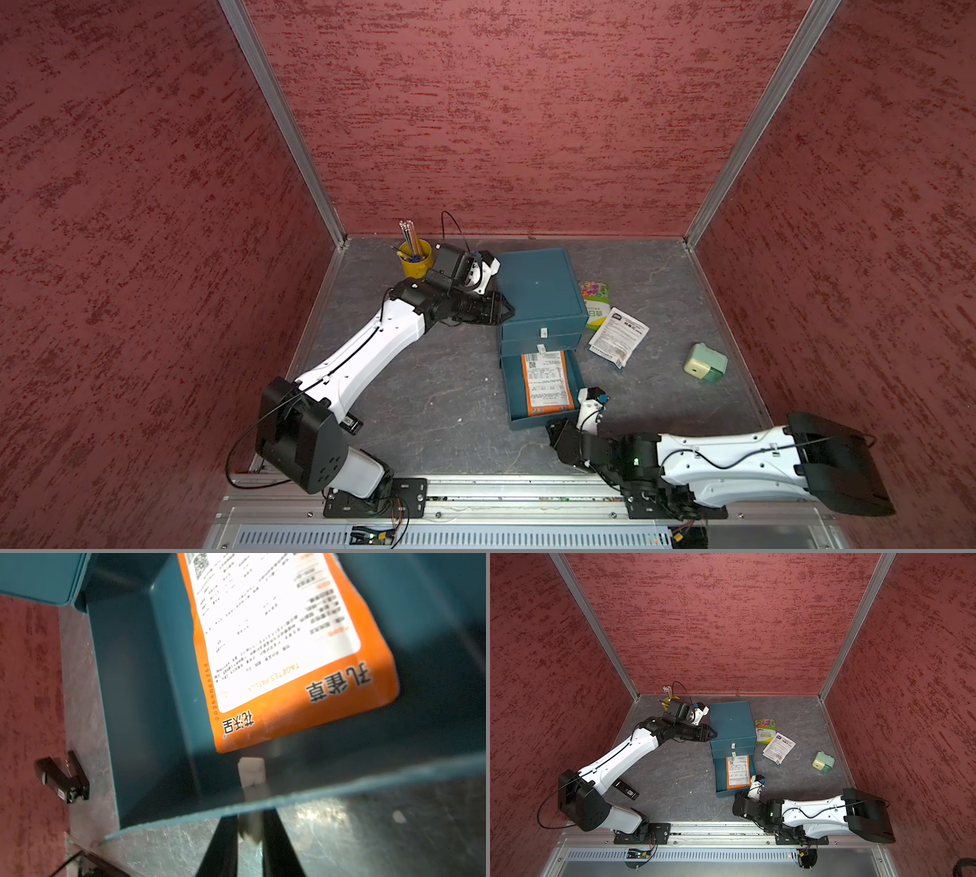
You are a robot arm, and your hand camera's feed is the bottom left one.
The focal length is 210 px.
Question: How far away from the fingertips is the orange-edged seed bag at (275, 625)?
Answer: ~0.089 m

